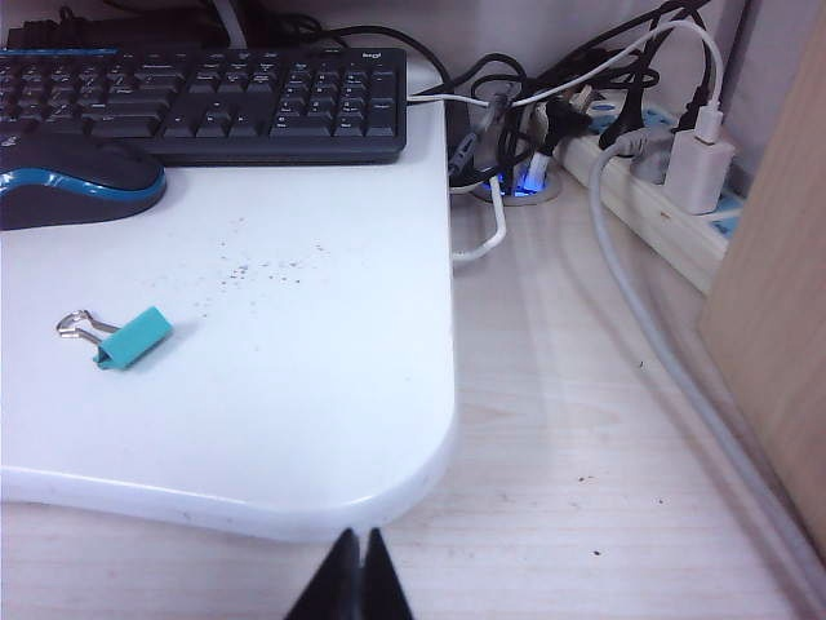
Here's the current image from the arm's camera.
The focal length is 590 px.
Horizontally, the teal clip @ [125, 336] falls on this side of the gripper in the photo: left
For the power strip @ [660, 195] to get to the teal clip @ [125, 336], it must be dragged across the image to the left.
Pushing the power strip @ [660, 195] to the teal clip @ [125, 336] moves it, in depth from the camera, closer
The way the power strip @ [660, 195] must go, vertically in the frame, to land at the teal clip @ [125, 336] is down.
